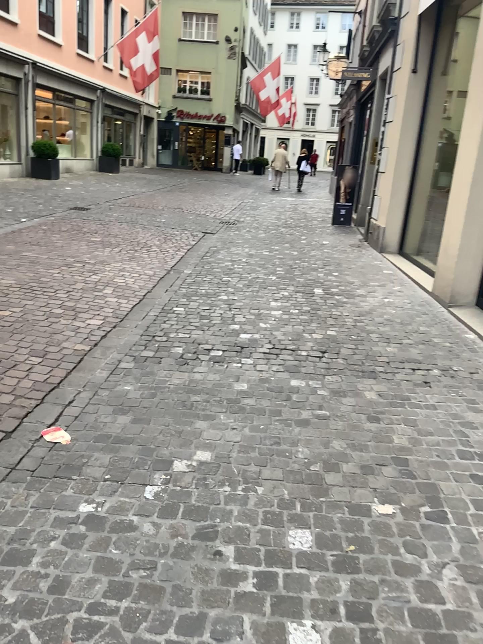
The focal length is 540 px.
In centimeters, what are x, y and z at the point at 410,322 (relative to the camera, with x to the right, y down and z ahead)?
(153, 6, 483)

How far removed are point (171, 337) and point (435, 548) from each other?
251 cm

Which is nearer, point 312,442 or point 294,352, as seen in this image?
point 312,442

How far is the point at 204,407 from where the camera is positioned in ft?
9.82

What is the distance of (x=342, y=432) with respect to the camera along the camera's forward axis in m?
2.78

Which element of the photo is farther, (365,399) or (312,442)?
(365,399)

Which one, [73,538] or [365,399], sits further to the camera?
[365,399]

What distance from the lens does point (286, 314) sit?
4.75 m

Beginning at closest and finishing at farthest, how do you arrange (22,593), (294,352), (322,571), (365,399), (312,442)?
(22,593)
(322,571)
(312,442)
(365,399)
(294,352)

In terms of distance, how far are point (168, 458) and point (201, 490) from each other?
29 centimetres

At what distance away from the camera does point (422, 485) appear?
235 cm

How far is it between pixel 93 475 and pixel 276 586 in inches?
37.3

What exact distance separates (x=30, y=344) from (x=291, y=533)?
2.40 m

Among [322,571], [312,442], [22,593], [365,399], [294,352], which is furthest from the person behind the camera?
[294,352]

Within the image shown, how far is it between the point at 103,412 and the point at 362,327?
8.09 feet

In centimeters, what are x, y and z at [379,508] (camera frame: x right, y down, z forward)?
(57, 79, 218)

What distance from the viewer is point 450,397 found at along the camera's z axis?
327 centimetres

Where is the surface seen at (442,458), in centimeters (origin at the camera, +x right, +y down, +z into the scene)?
(97, 69, 258)

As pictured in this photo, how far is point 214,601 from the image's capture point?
168 cm

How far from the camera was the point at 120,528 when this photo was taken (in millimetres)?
1984

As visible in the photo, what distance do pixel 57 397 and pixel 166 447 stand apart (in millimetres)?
821

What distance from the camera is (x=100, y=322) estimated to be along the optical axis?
421 centimetres

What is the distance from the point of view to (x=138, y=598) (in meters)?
1.67
